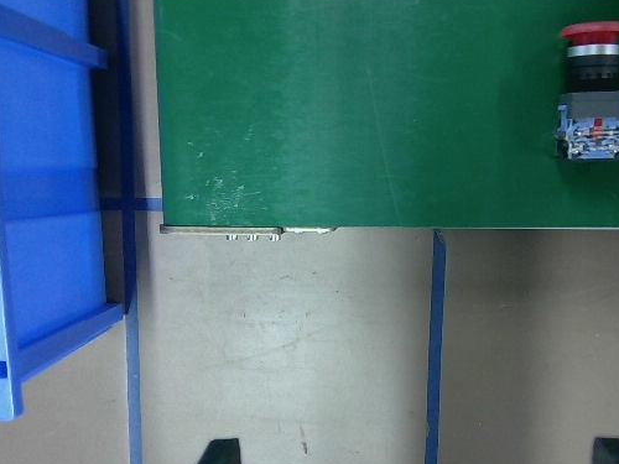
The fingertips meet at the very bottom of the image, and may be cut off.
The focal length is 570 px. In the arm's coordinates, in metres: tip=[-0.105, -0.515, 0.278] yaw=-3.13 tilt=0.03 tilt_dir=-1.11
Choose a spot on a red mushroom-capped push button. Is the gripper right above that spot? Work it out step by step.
Red mushroom-capped push button: pixel (603, 31)
Where the gripper would land: (401, 287)
Gap right in the picture ≈ 0.122 m
Gap up in the picture ≈ 0.167 m
Picture right, in the arm's axes = (cos(yaw), sin(yaw)) = (cos(-3.13), sin(-3.13)) = (-1.000, -0.012)
Picture up, in the arm's axes = (-sin(yaw), cos(yaw)) = (0.012, -1.000)
Move = gap right × picture right + gap up × picture up = 0.122 × (-1.000, -0.012) + 0.167 × (0.012, -1.000) = (-0.120, -0.168) m
Target = tip + move = (-0.105, -0.515) + (-0.120, -0.168) = (-0.225, -0.683) m
Distance to move = √((-0.120)² + (-0.168)²) = 0.206 m
Lined up (within 0.02 m)? 0.206 ≥ 0.02, so no
